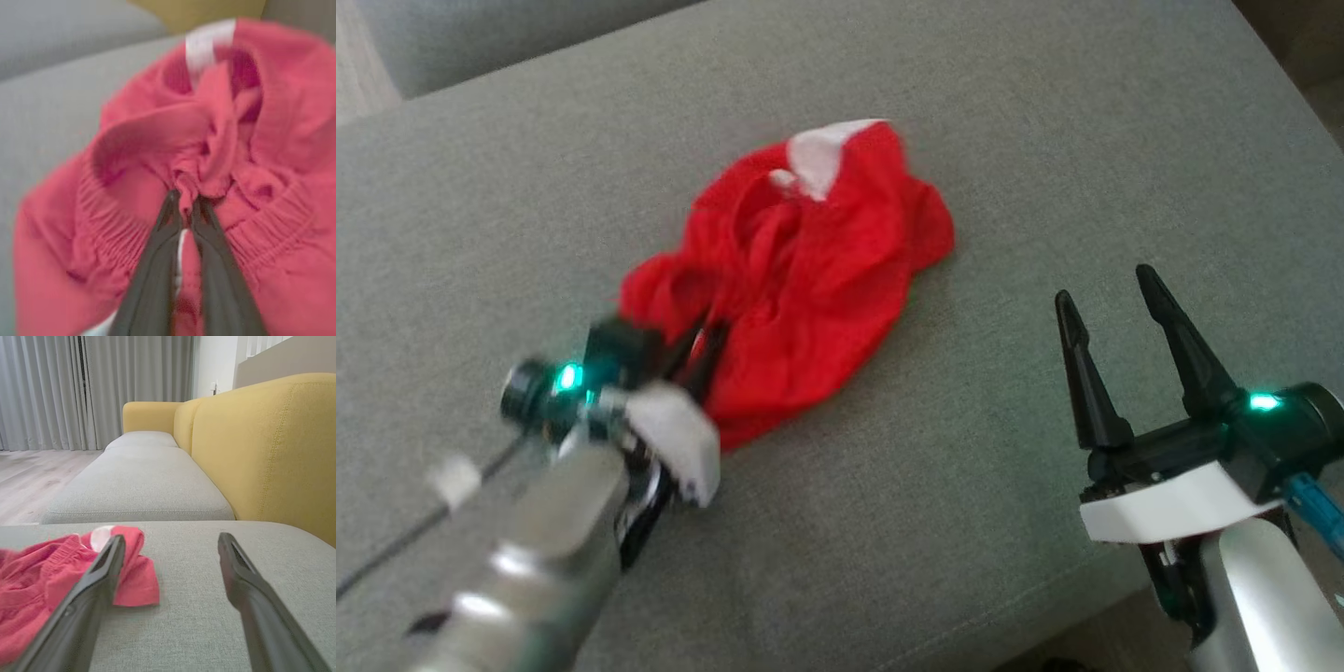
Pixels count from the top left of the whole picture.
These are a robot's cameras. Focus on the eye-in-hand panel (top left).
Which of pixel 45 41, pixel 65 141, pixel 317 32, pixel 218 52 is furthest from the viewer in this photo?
pixel 317 32

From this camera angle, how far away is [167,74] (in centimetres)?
14.4

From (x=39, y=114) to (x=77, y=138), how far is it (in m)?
0.046

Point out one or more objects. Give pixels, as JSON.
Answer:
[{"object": "red garment", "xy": [307, 187]}]

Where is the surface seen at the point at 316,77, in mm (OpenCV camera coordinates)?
(85, -52, 126)

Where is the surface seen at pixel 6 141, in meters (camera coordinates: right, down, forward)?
(-0.106, -0.018, 0.157)

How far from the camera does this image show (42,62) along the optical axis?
378mm

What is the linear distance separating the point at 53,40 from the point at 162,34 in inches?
9.84

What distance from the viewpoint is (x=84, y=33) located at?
427 millimetres

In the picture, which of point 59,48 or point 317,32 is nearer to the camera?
point 59,48

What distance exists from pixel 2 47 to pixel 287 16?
0.723 meters

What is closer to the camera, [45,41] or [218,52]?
[218,52]

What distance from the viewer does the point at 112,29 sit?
45.8 centimetres

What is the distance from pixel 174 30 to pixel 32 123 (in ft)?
1.729

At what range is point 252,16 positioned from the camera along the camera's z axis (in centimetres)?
65.5

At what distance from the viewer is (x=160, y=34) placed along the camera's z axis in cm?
53.5

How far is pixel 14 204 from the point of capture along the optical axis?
0.397 ft

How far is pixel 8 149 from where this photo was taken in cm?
15.1
